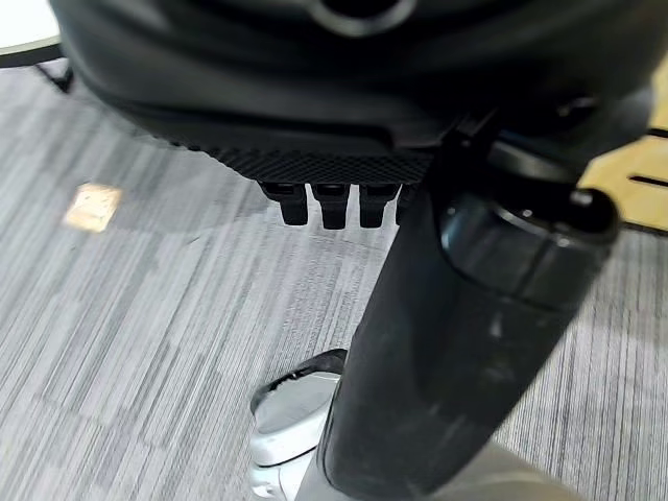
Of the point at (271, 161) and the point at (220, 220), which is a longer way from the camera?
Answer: the point at (220, 220)
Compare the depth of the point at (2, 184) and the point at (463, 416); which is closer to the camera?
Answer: the point at (463, 416)
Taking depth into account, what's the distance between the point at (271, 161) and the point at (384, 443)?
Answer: around 7.5 cm
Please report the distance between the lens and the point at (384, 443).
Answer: around 7.7 cm
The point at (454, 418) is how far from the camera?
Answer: around 6.3 cm
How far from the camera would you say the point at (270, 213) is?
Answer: around 73.2 cm
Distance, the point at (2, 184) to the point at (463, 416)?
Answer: around 125.7 cm
